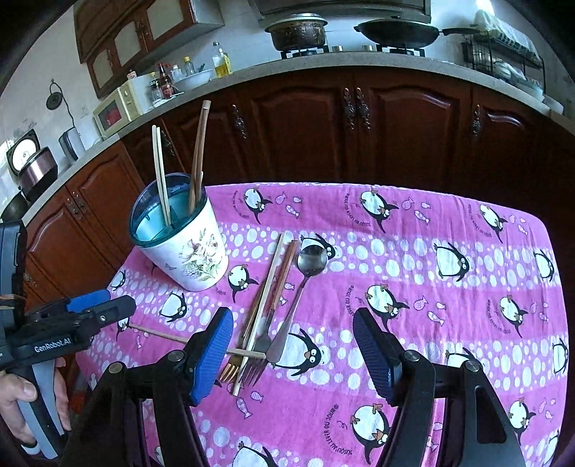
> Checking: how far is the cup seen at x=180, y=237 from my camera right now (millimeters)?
about 226 millimeters
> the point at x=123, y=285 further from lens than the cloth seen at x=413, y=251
yes
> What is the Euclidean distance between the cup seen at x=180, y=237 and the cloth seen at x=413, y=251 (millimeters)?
about 290 millimeters
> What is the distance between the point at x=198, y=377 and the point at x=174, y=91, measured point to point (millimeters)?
about 1402 millimeters
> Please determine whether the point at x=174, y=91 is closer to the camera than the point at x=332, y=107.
no
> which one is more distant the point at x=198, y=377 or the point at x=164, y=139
the point at x=164, y=139
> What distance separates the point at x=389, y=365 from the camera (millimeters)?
about 69 millimeters
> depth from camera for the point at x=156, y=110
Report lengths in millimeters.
about 686 millimeters
